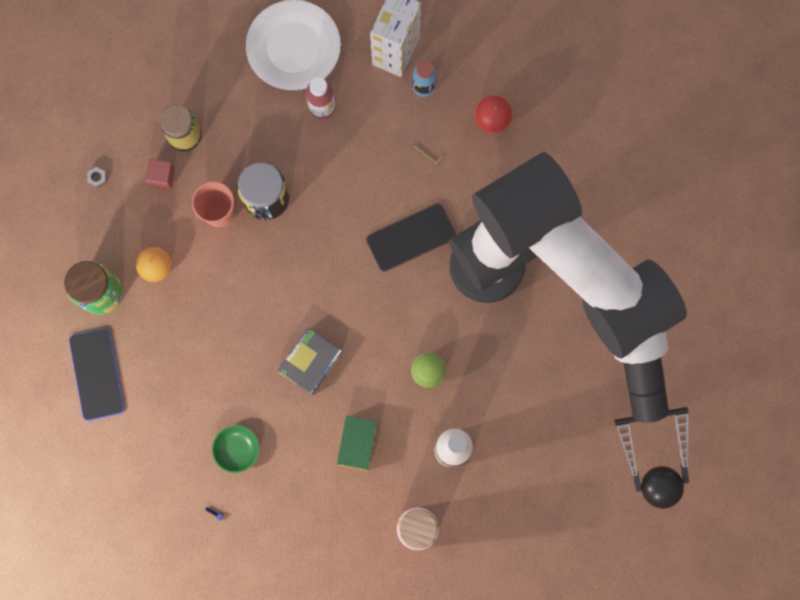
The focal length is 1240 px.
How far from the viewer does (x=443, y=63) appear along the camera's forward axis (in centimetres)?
234.4

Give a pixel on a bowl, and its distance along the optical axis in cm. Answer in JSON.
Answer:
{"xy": [235, 449], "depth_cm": 222.1}

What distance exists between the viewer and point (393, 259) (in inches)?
89.50

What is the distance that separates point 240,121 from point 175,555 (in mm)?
804

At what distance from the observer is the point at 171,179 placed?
2291 mm

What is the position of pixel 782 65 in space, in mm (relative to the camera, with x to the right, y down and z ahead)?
(723, -443, 2343)

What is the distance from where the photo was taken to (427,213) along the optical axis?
90.06 inches

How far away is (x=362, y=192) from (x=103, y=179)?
47.9 cm

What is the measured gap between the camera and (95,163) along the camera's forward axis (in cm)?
231.2

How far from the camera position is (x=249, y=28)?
7.666 feet

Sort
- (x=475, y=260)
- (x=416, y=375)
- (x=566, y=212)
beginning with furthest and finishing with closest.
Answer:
(x=416, y=375)
(x=475, y=260)
(x=566, y=212)

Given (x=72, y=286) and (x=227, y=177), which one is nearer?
(x=72, y=286)

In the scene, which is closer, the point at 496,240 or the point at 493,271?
the point at 496,240

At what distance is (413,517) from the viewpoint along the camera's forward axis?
208.0 centimetres

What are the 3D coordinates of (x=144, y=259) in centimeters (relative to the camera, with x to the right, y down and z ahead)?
(-45.8, -7.3, 222.4)

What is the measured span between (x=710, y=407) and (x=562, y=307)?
32.0cm

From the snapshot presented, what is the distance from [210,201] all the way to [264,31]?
0.34 metres

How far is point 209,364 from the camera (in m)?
2.25

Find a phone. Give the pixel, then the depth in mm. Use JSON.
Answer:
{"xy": [96, 374], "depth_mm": 2238}
